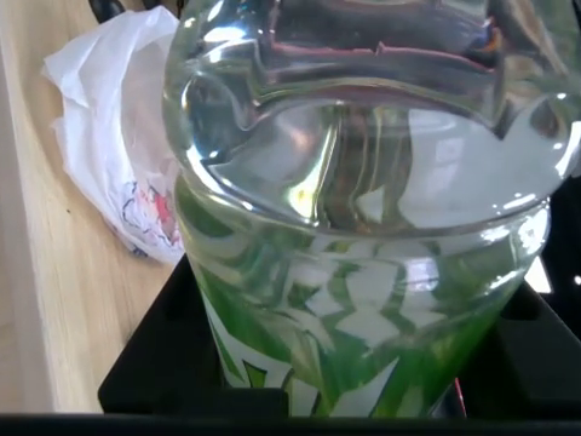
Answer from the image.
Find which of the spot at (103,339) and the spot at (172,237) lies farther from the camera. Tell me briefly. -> The spot at (172,237) is further away.
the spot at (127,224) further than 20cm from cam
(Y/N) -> Y
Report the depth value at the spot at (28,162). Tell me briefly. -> Somewhere near 33.6cm.
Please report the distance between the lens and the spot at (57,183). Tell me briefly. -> About 36.5cm.
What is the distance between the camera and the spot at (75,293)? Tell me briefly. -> Roughly 34.6cm from the viewpoint.
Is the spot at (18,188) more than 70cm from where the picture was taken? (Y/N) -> N
